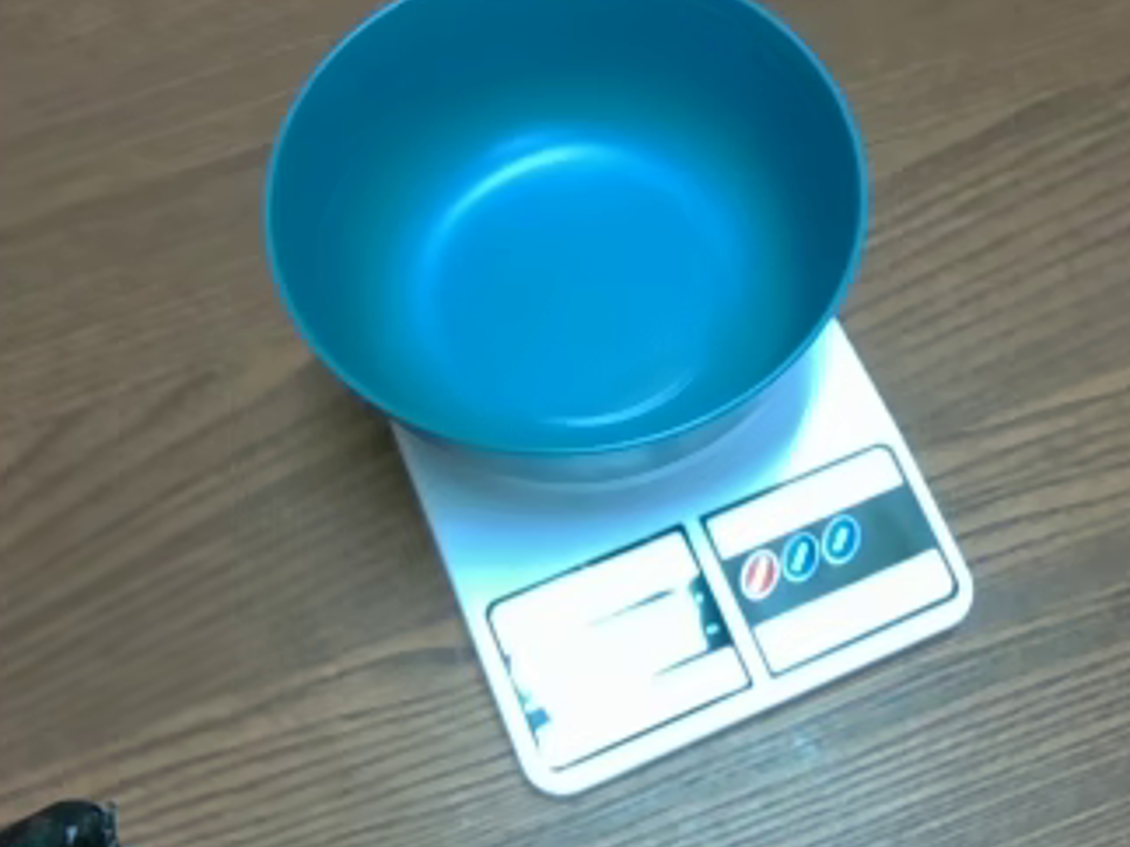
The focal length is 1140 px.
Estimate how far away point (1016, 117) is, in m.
0.453
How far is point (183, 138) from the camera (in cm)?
44.6
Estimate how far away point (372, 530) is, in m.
0.383
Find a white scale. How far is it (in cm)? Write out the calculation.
Pixel: (683, 589)
Edges: (466, 621), (905, 445)
Size in the image = √((905 − 466)² + (621 − 445)²) = 473 px
Actual size ≈ 15.1 cm
Depth = focal length × actual size ÷ size in the image = 1140 × 15.1 ÷ 473 = 36.4 cm
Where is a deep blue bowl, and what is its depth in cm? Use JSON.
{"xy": [565, 180], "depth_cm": 38.6}
